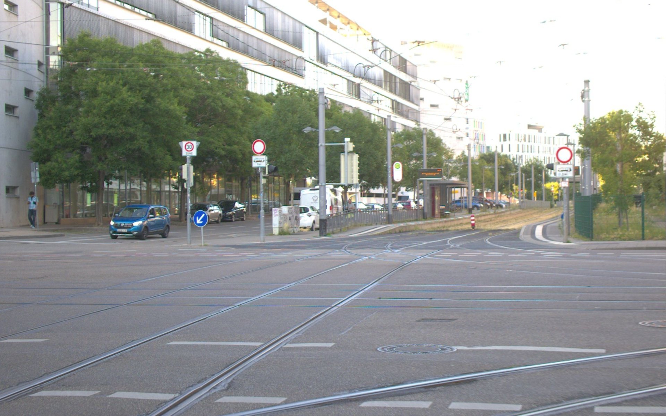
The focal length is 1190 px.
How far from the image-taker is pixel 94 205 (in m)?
74.2

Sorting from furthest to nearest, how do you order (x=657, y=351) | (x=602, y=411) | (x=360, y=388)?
(x=657, y=351), (x=360, y=388), (x=602, y=411)

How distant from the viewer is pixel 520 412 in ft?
29.3

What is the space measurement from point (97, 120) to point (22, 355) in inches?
2002

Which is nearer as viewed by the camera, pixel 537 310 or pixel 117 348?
pixel 117 348

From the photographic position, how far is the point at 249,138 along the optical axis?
77435mm

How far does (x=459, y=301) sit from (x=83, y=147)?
156ft

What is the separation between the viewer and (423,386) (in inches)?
398

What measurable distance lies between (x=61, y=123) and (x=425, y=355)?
54.3m

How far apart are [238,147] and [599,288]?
56933 millimetres

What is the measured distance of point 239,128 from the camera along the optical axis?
259 ft

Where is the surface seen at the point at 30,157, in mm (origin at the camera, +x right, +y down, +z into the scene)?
(-16320, -2491, 64531)

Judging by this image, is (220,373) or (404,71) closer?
(220,373)

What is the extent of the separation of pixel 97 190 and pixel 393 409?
60.1 m

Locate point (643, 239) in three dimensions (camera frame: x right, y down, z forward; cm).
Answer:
(1155, 129, 4382)

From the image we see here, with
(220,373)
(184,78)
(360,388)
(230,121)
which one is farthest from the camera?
(230,121)

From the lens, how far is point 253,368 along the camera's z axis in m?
11.3

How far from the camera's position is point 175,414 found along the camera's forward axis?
8876 millimetres

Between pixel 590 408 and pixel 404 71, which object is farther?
pixel 404 71

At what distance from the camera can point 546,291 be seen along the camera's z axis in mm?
21345

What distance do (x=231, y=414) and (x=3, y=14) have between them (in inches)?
2190

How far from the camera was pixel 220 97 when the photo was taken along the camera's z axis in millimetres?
74380

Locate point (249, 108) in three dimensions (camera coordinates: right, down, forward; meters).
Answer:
(-5.25, -6.10, 76.80)
